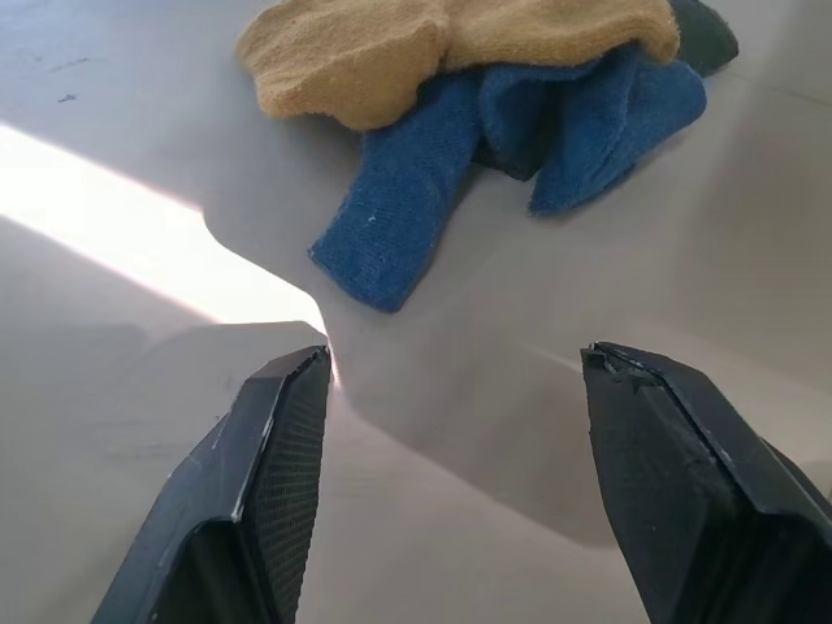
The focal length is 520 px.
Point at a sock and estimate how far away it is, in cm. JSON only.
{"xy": [377, 247], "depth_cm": 15.1}
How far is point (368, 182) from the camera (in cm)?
15.8
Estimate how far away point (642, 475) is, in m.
0.075
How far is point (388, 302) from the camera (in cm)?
14.8
